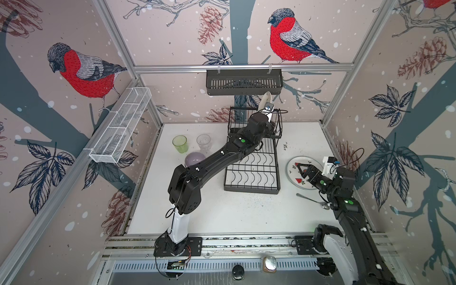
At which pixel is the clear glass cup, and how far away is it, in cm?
(204, 140), 108.9 cm
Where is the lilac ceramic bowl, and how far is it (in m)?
(190, 160), 0.941 m
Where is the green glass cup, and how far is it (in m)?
(180, 141), 1.027 m
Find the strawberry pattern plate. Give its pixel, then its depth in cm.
(293, 172), 96.3 cm
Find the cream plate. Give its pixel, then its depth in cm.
(267, 96), 87.0 cm
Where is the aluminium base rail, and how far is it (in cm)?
(131, 253), 74.0 cm
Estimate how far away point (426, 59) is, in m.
0.587
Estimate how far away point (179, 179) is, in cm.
49.4
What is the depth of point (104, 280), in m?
0.686
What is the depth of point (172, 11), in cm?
77.4
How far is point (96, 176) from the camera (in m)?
0.711
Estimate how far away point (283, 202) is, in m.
0.877
